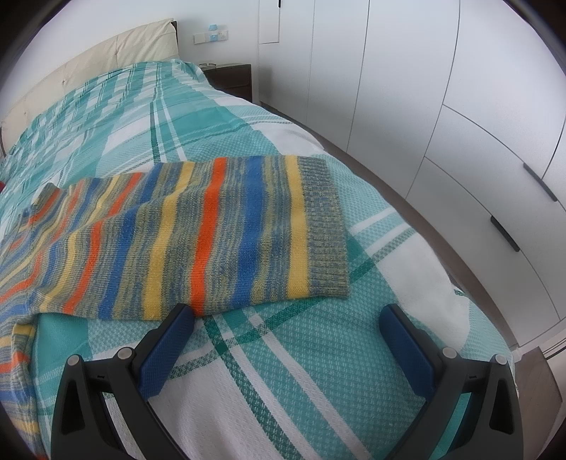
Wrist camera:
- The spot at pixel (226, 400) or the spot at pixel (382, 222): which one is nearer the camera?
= spot at pixel (226, 400)
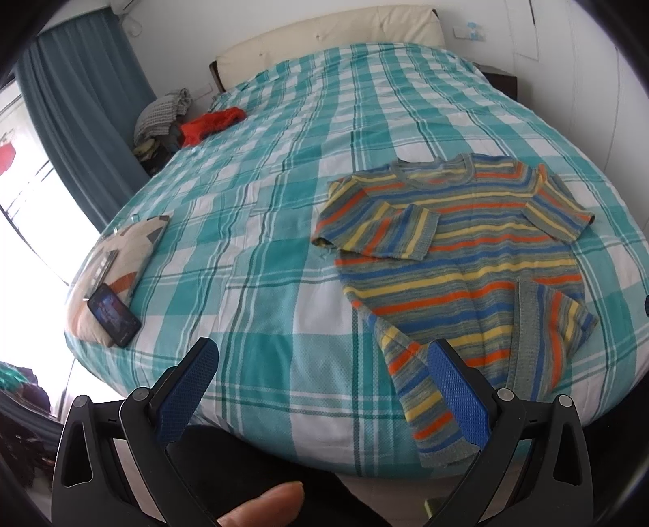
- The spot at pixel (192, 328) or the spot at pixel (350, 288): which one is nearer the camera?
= spot at pixel (350, 288)
